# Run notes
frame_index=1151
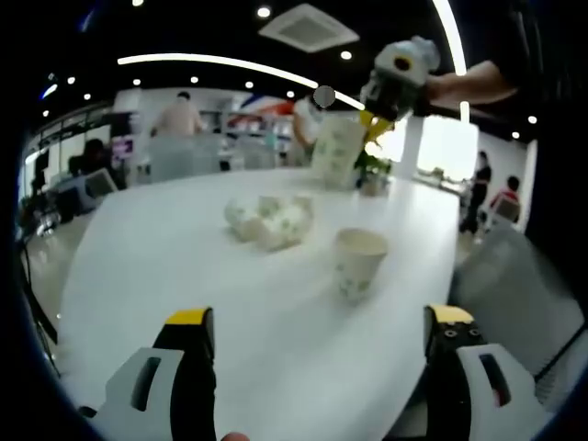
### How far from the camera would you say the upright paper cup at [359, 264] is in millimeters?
225

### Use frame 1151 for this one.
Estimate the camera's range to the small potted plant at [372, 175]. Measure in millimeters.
866

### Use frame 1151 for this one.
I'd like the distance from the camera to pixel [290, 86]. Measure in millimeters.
4648

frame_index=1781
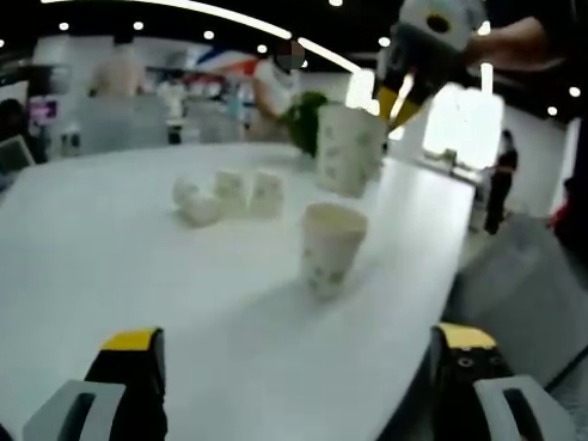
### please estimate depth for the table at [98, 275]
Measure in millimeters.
236

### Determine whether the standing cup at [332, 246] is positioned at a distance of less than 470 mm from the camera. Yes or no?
yes

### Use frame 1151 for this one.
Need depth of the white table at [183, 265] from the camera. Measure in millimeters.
276

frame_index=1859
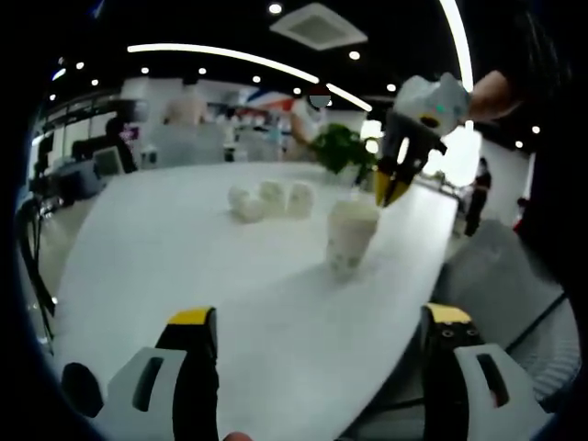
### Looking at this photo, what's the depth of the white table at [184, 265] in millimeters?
239

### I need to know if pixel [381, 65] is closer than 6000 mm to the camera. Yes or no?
yes

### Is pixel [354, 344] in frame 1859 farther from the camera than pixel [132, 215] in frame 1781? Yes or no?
no

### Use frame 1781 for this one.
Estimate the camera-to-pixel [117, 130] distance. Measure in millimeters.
870

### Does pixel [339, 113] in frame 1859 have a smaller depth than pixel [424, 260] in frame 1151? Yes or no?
no

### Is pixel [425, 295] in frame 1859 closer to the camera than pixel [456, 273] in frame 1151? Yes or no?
yes

